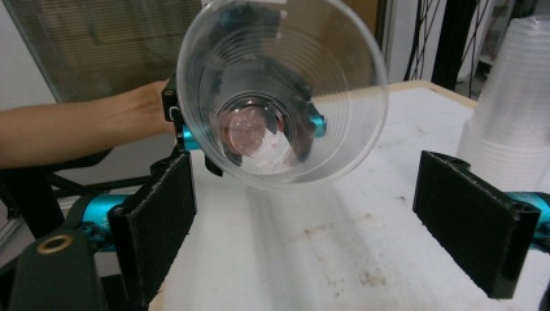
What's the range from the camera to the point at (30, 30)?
170.2 cm
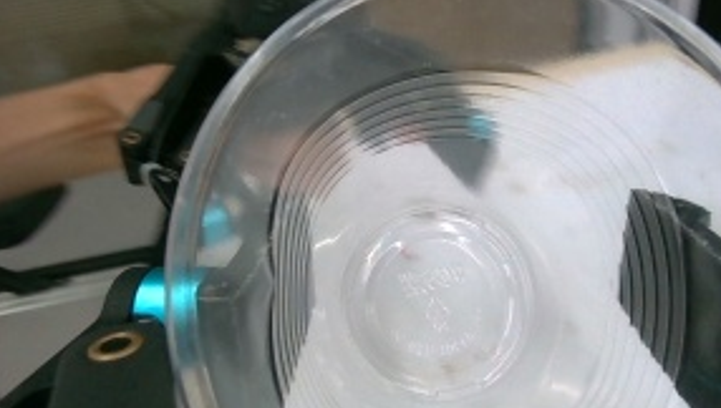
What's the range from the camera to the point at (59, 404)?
5.9 cm
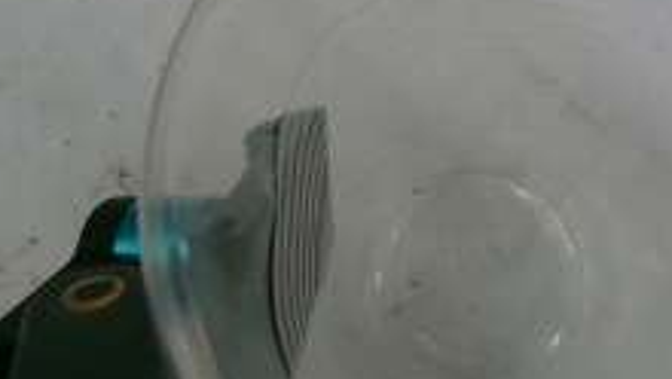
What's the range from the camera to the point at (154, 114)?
15.2 cm
